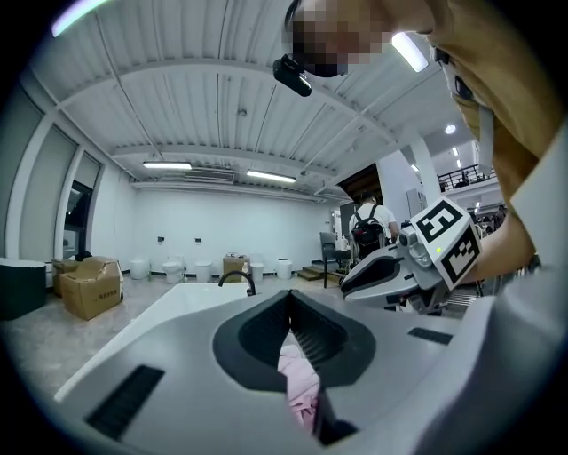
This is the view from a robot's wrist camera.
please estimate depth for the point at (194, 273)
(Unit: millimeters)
It's roughly 3189 millimeters from the lens.

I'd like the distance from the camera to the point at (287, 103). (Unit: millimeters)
Estimated at 1479 millimeters.

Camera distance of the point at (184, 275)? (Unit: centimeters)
The point at (184, 275) sits about 282.9 centimeters away.

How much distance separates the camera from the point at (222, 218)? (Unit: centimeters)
Close to 362.3 centimeters.

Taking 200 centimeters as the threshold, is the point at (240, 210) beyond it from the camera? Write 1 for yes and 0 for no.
1

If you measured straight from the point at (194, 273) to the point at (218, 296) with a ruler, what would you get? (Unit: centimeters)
Around 277.8 centimeters.

